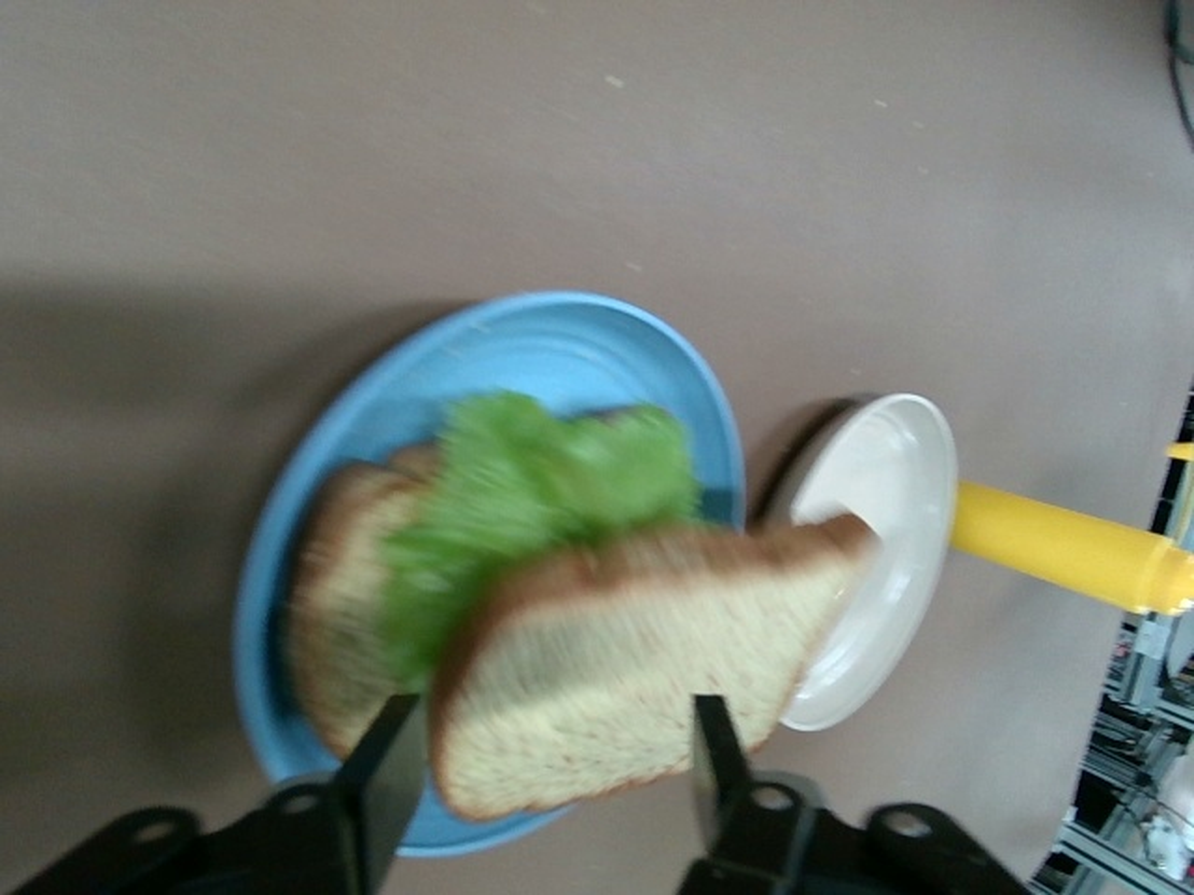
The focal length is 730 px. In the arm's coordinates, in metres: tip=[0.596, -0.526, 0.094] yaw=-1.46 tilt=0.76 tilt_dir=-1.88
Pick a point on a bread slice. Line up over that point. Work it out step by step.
Bread slice: at (566, 685)
Where the gripper would land: (471, 656)
Offset right in the image ≈ 0.023 m
Offset up in the image ≈ -0.017 m
Image right, in the arm's axes = (cos(yaw), sin(yaw)) = (cos(-1.46), sin(-1.46)) = (0.111, -0.994)
Image up, in the arm's axes = (-sin(yaw), cos(yaw)) = (0.994, 0.111)
Move = offset right · image right + offset up · image up = 0.023 · (0.111, -0.994) + (-0.017) · (0.994, 0.111) = (-0.014, -0.025) m
Goal = tip + move = (0.596, -0.526) + (-0.014, -0.025) = (0.582, -0.551) m
Length of the move = √((-0.014)² + (-0.025)²) = 0.029 m
Lined up before the move (within 0.02 m)? 0.029 ≥ 0.02, so no
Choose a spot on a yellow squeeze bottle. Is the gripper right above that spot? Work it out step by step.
Yellow squeeze bottle: at (1116, 564)
Where the gripper would land: (471, 656)
Offset right in the image ≈ 0.400 m
Offset up in the image ≈ -0.105 m, ignoring height (the point only appears above the landing spot because of the viewpoint)
Image right, in the arm's axes = (cos(yaw), sin(yaw)) = (cos(-1.46), sin(-1.46)) = (0.111, -0.994)
Image up, in the arm's axes = (-sin(yaw), cos(yaw)) = (0.994, 0.111)
Move = offset right · image right + offset up · image up = 0.400 · (0.111, -0.994) + (-0.105) · (0.994, 0.111) = (-0.060, -0.409) m
Goal = tip + move = (0.596, -0.526) + (-0.060, -0.409) = (0.536, -0.935) m
Length of the move = √((-0.060)² + (-0.409)²) = 0.413 m
Lined up (within 0.02 m)? 0.413 ≥ 0.02, so no
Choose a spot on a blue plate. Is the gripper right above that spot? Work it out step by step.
Blue plate: at (583, 353)
Where the gripper would land: (471, 656)
Offset right in the image ≈ 0.083 m
Offset up in the image ≈ 0.058 m
Image right, in the arm's axes = (cos(yaw), sin(yaw)) = (cos(-1.46), sin(-1.46)) = (0.111, -0.994)
Image up, in the arm's axes = (-sin(yaw), cos(yaw)) = (0.994, 0.111)
Move = offset right · image right + offset up · image up = 0.083 · (0.111, -0.994) + 0.058 · (0.994, 0.111) = (0.067, -0.076) m
Goal = tip + move = (0.596, -0.526) + (0.067, -0.076) = (0.663, -0.602) m
Length of the move = √(0.067² + (-0.076)²) = 0.101 m
Lined up (within 0.02 m)? 0.101 ≥ 0.02, so no
